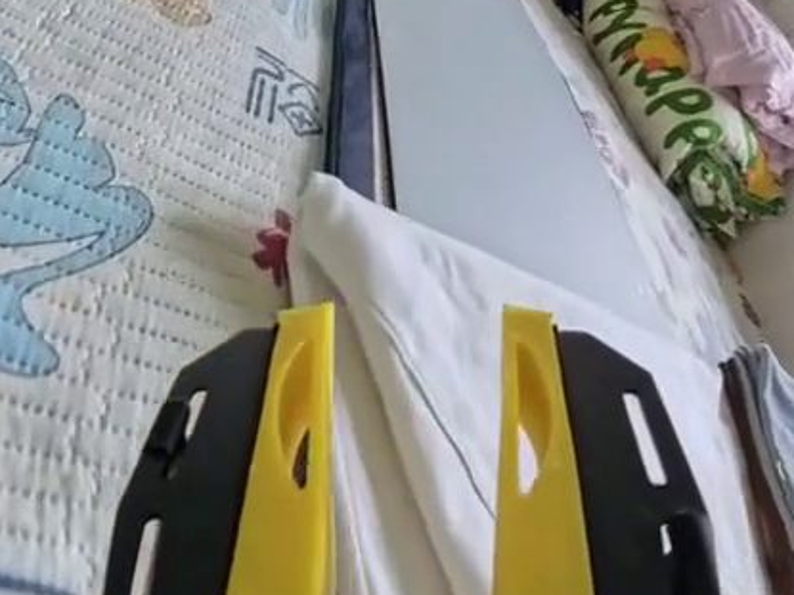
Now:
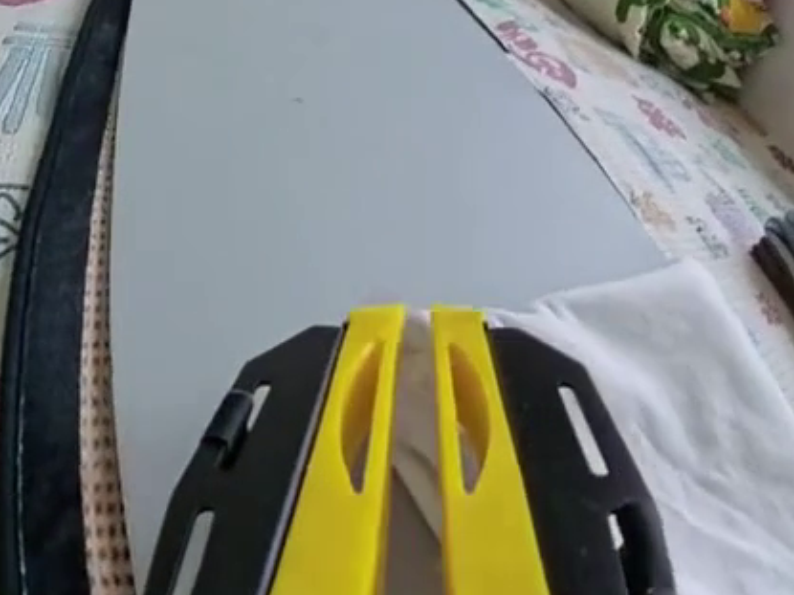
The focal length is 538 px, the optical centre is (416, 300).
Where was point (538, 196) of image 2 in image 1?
[611, 262]
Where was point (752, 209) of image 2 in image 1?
[721, 337]
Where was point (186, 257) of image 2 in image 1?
[438, 203]
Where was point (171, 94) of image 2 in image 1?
[413, 73]
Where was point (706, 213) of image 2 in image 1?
[695, 324]
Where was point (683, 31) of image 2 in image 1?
[711, 175]
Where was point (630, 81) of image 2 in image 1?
[659, 198]
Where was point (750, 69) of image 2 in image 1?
[749, 227]
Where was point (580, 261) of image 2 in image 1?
[631, 318]
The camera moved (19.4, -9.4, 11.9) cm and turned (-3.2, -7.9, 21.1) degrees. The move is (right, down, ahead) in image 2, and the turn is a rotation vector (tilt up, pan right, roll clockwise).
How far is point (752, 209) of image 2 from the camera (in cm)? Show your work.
Match in image 1: (721, 337)
Lens distortion: too large to triangulate
Depth ≈ 102.8 cm
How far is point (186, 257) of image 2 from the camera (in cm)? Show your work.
Match in image 1: (438, 203)
Lens distortion: too large to triangulate
Depth ≈ 33.3 cm
